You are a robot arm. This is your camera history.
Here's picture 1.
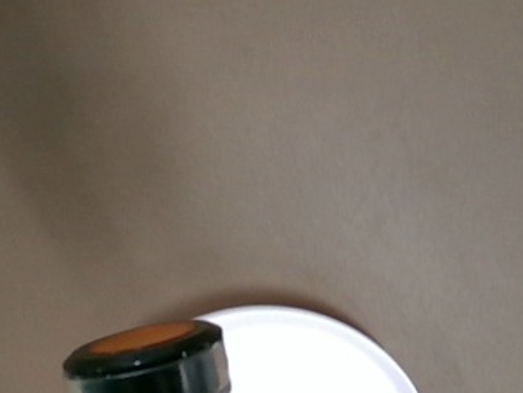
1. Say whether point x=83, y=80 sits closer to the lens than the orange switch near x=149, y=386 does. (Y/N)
N
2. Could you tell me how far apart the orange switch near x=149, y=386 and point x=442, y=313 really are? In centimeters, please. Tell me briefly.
Best guess: 27.1 centimetres.
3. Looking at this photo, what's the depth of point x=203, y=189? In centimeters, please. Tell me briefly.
35.0 centimetres, roughly.
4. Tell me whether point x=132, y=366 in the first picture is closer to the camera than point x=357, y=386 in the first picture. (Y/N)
Y
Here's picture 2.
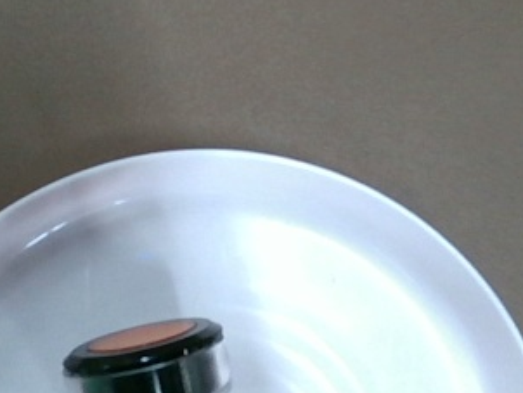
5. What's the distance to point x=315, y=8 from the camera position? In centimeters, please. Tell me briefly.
Around 19.2 centimetres.
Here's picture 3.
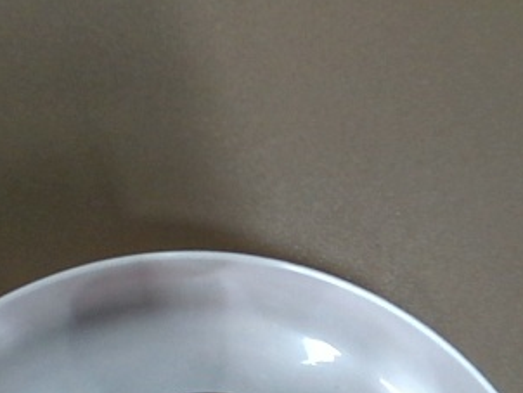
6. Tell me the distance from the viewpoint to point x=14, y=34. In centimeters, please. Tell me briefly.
I'd say 16.6 centimetres.
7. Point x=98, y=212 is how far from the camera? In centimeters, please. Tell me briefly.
Its depth is about 16.6 centimetres.
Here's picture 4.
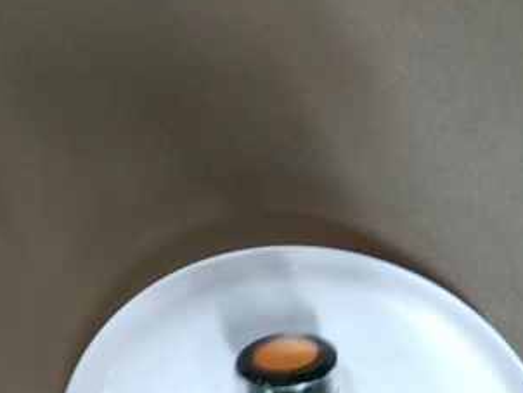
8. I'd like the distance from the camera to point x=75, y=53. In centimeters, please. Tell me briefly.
Roughly 24.6 centimetres.
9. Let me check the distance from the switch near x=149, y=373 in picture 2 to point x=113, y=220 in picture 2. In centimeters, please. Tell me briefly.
That's roughly 5.8 centimetres.
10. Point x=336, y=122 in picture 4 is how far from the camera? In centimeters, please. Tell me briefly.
23.9 centimetres, roughly.
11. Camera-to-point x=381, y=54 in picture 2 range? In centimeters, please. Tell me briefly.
Point x=381, y=54 in picture 2 sits about 19.4 centimetres away.
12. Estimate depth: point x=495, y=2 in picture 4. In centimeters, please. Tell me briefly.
I'd say 22.7 centimetres.
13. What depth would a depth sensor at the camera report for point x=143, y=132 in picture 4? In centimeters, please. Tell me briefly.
I'd estimate 24.7 centimetres.
